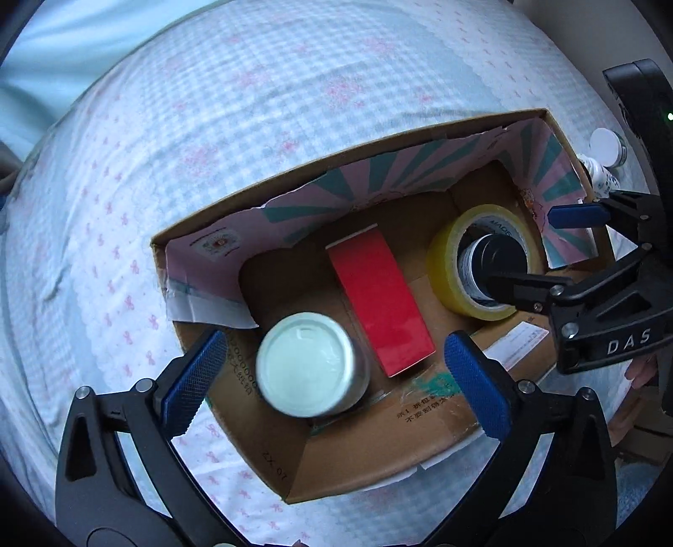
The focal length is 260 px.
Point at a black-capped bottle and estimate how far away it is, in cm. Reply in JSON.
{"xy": [503, 263], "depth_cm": 17.3}
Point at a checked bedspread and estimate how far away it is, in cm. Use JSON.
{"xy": [253, 105], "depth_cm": 23.1}
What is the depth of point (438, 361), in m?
0.19
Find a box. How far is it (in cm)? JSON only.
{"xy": [303, 459], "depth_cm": 13.7}
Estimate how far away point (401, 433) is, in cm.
12.9
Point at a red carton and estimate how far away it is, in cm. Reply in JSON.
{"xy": [381, 301], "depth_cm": 17.2}
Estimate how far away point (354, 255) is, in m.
0.18
